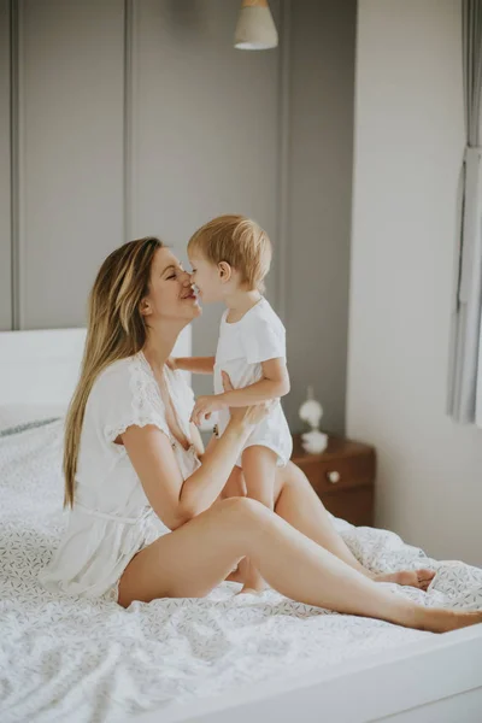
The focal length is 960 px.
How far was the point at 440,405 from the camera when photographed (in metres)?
3.58

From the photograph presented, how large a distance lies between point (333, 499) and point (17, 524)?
1.55 meters

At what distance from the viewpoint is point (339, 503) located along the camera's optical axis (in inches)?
146

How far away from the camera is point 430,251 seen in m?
3.58

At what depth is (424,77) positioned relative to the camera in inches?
140

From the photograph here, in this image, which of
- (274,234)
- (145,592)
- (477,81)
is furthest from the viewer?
(274,234)

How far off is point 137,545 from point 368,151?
89.0 inches

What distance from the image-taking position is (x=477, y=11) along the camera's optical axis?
318 cm

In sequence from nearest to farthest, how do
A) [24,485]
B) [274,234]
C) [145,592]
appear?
[145,592] → [24,485] → [274,234]

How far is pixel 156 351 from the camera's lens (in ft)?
7.48

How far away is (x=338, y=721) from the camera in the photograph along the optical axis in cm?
147

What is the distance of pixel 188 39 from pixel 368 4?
80cm

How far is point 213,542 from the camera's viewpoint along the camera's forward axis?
1.96m

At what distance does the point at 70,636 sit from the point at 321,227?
2.39 m

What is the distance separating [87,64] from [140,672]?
227cm

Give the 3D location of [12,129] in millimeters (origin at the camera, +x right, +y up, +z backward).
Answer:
(-752, 764, -3154)

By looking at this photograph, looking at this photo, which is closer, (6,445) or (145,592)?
(145,592)

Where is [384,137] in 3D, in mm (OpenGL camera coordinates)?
(565, 877, -3756)

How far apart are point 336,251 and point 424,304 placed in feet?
1.63

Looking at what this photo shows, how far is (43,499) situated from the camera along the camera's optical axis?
106 inches

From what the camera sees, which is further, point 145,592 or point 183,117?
point 183,117

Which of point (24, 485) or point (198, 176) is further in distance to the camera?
point (198, 176)

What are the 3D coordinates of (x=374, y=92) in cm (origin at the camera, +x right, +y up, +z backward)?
(53, 107, -380)
